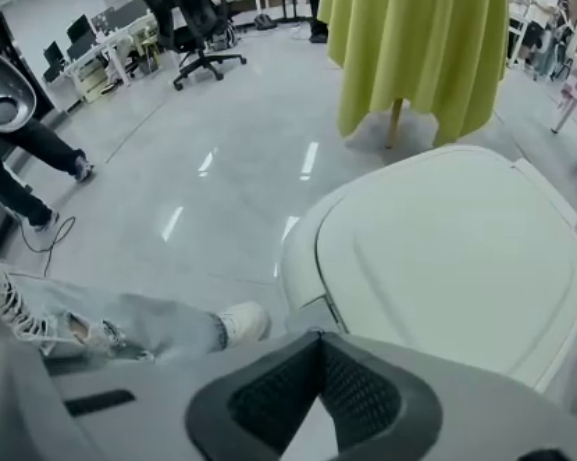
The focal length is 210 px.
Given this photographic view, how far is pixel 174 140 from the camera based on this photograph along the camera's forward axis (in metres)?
1.08

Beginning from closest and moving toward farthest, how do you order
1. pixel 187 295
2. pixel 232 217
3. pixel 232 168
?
pixel 187 295 → pixel 232 217 → pixel 232 168

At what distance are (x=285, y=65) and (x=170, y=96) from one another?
1019 millimetres

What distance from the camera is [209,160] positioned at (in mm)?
912

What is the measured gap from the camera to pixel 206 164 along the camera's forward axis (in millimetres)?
900

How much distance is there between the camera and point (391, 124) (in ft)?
2.35

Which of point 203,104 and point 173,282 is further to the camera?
point 203,104

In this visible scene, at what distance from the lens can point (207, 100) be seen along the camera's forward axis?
130.7 centimetres

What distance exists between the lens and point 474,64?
37.1 centimetres

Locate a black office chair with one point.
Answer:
(192, 4)

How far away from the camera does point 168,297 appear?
0.61 meters

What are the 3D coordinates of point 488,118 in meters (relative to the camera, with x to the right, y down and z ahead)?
(0.745, -0.440, 0.524)

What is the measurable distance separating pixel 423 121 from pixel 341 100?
1.679ft

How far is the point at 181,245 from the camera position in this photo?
0.70m

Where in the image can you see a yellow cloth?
(415, 25)

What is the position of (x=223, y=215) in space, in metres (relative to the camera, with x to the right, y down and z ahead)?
(-0.229, -0.051, 0.730)

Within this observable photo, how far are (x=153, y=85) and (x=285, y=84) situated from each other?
179.3cm

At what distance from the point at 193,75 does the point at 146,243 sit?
197.8cm

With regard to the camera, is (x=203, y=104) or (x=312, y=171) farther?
(x=203, y=104)
